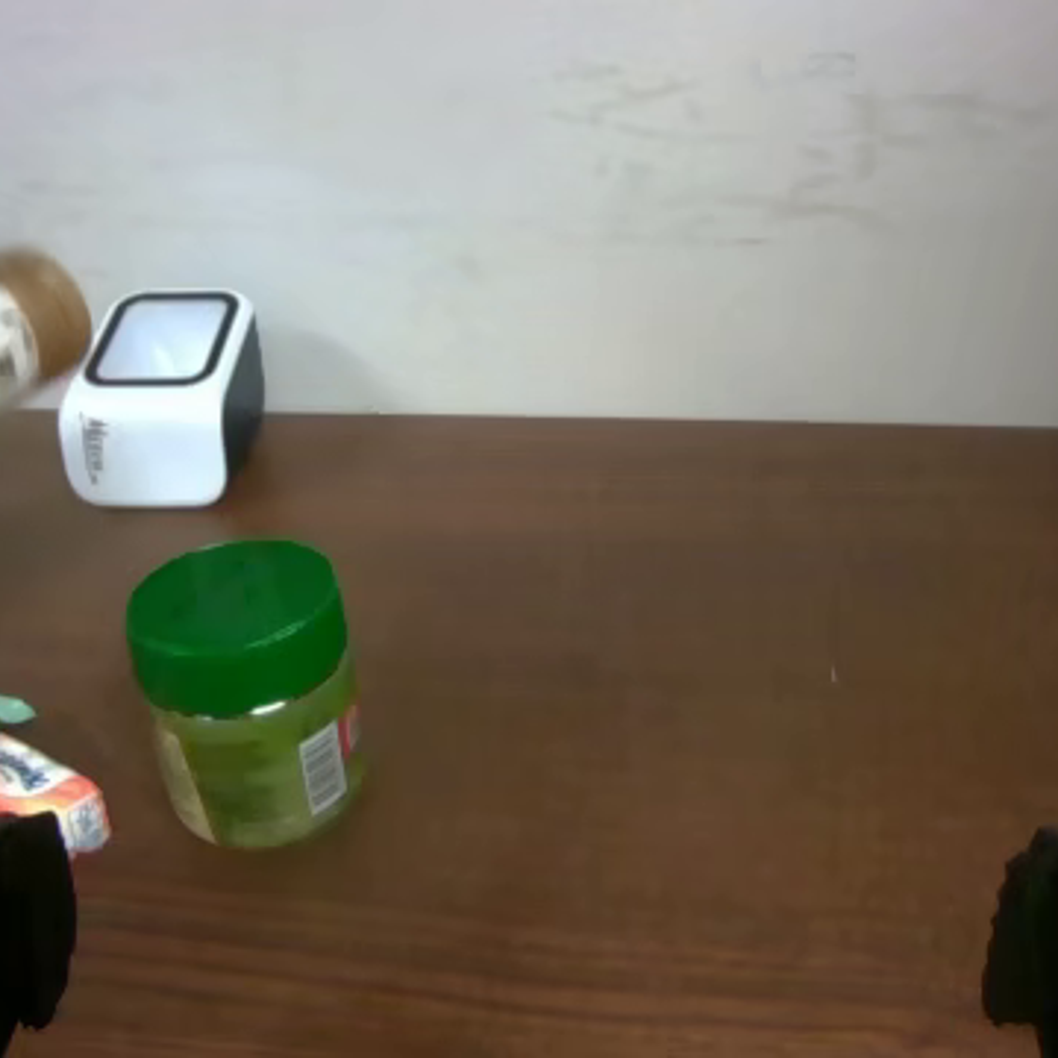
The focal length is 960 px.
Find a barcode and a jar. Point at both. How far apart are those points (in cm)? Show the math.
Barcode: pixel (321, 753), depth ~ 30.5 cm
Jar: pixel (236, 612), depth ~ 29.0 cm
Gap in the image plane ~ 5.2 cm
Depth gap = 30.5 - 29.0 = 1.5 cm
Distance = sqrt(gap in the image plane**2 + depth gap**2) = sqrt(5.2**2 + 1.5**2) = 5.4 cm
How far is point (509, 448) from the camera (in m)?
0.591
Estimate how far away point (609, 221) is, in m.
0.566
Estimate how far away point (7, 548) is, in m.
0.495
